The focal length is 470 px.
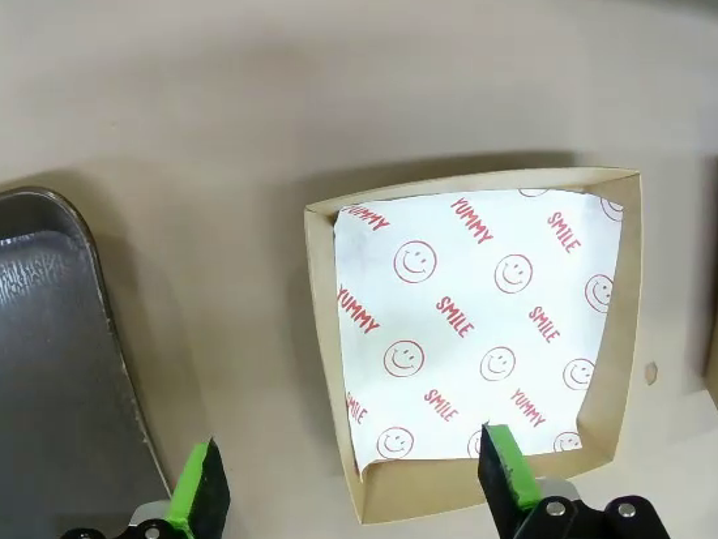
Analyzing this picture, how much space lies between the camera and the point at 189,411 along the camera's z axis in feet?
0.658

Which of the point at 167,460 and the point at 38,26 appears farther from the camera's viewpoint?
the point at 167,460

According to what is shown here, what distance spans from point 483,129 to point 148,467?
220 millimetres

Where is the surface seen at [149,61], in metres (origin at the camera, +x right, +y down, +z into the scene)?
(-0.082, -0.082, 0.162)

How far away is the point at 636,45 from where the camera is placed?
18.1 cm

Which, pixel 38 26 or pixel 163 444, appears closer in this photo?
pixel 38 26

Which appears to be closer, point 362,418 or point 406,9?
point 406,9

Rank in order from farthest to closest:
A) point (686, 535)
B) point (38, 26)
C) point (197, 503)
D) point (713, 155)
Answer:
point (686, 535), point (713, 155), point (38, 26), point (197, 503)

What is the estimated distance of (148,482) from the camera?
0.677ft

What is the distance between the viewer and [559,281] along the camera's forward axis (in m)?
0.203

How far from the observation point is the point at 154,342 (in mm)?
190

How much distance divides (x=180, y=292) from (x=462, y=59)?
0.490ft

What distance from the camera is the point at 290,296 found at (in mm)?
193

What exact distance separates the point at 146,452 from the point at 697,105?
12.96 inches

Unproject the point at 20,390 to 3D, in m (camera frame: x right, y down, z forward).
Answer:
(-0.168, 0.058, 0.187)

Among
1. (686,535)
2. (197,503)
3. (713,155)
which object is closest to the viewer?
(197,503)

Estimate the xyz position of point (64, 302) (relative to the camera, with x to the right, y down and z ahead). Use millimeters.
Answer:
(-128, 13, 179)

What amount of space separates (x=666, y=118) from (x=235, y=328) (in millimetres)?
227

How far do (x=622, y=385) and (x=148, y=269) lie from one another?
8.53 inches

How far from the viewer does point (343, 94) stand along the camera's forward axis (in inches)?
6.89

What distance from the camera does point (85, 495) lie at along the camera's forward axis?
0.205 meters

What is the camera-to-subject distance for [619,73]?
18.4 cm

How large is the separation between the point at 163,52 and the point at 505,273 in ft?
0.553
